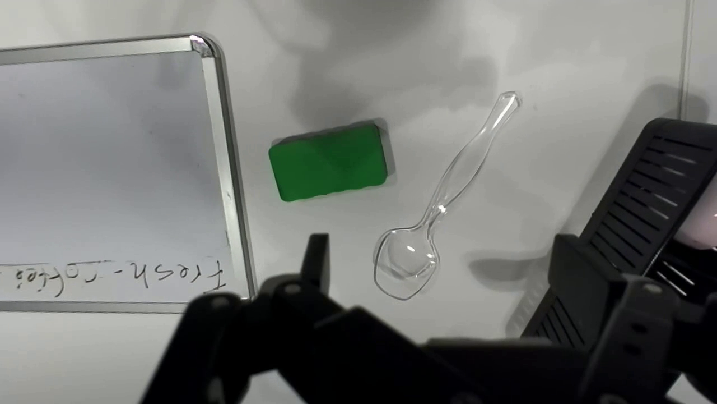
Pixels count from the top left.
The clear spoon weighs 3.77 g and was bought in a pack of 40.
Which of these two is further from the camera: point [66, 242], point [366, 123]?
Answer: Point [66, 242].
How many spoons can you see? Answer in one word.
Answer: One
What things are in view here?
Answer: There is a whiteboard with handwriting on it, a green block, a clear plastic spoon, a black slotted basket or tray, and the black gripper, all over a white surface.
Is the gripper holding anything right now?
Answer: No, the gripper doesn't appear to be holding anything.
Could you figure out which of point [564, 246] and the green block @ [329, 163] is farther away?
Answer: The green block @ [329, 163].
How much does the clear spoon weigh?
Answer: The clear spoon weighs 3.77 g.
